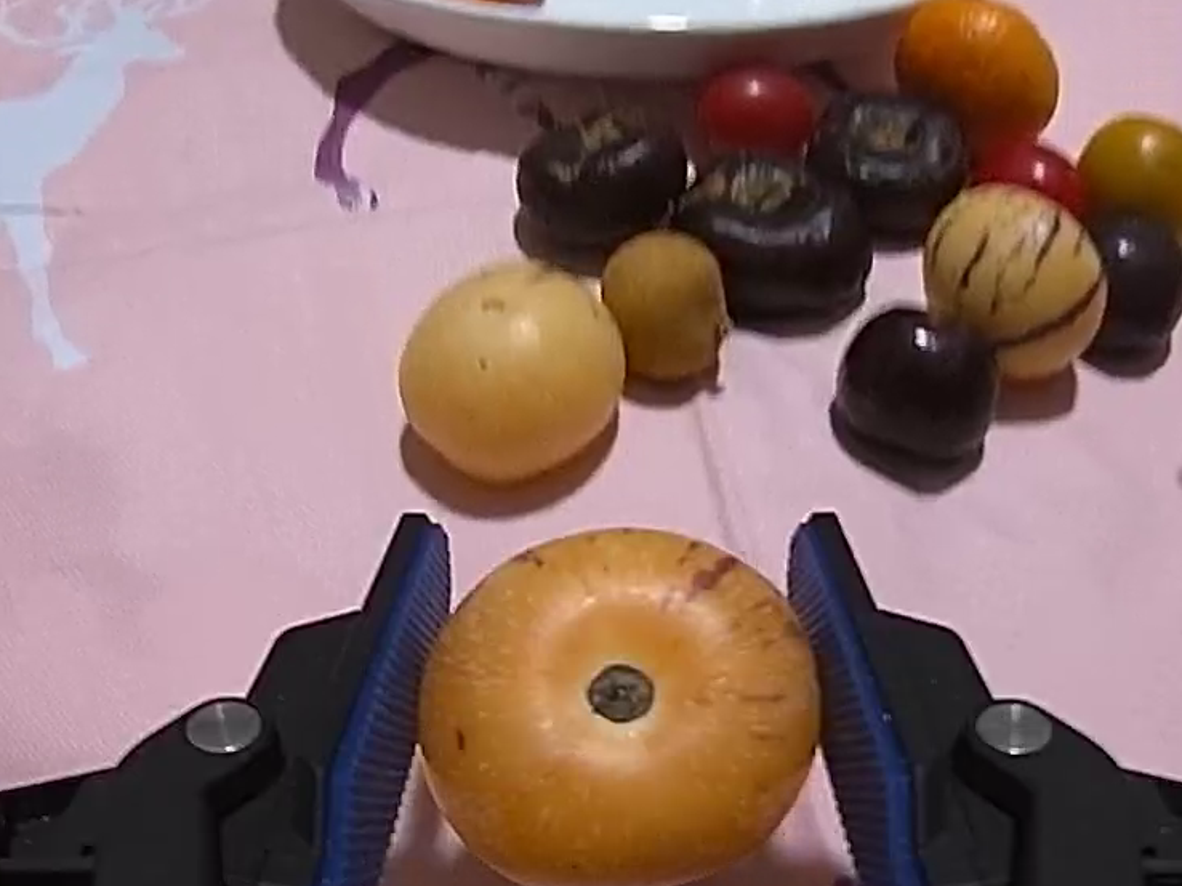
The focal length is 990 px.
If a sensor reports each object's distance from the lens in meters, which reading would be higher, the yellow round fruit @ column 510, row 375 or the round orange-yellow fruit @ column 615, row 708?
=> The yellow round fruit.
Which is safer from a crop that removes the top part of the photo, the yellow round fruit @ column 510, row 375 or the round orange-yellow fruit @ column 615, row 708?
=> The round orange-yellow fruit.
